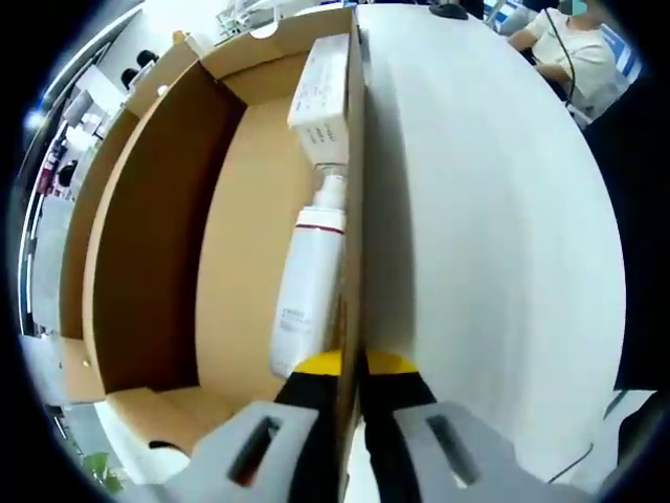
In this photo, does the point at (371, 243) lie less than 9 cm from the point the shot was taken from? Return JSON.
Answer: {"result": false}
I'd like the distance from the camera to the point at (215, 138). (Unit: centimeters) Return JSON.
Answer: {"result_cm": 18}
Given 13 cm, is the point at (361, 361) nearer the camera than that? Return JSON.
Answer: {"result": true}
